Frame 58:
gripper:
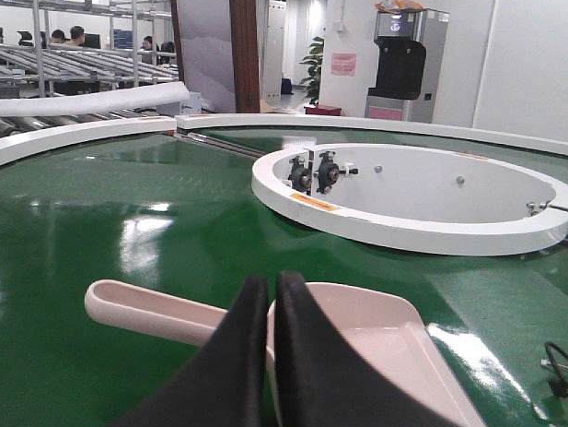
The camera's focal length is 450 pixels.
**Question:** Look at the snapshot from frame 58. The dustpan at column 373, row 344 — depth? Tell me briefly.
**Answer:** Approximately 16.5 inches.

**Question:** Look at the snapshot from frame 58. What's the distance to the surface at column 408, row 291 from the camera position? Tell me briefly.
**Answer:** I'd estimate 21.0 inches.

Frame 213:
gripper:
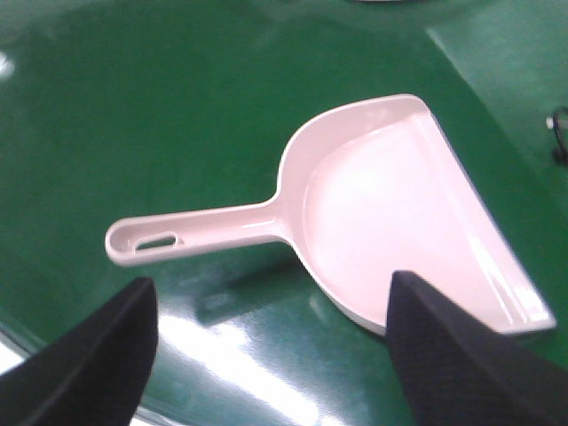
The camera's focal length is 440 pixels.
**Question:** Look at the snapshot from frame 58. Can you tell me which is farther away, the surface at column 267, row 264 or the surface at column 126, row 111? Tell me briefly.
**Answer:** That would be the surface at column 126, row 111.

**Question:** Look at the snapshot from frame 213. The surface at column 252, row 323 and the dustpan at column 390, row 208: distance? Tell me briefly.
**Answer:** Around 5.9 inches.

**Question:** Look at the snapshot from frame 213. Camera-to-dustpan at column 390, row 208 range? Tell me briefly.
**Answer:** That's 14.9 inches.

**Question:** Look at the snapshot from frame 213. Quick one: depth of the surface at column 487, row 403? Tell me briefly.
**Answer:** Roughly 2.7 inches from the viewpoint.

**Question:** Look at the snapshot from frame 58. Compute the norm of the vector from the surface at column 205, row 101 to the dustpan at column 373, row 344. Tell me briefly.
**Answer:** Looks like 75.5 inches.

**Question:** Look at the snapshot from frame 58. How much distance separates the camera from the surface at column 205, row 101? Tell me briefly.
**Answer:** 85.0 inches, roughly.

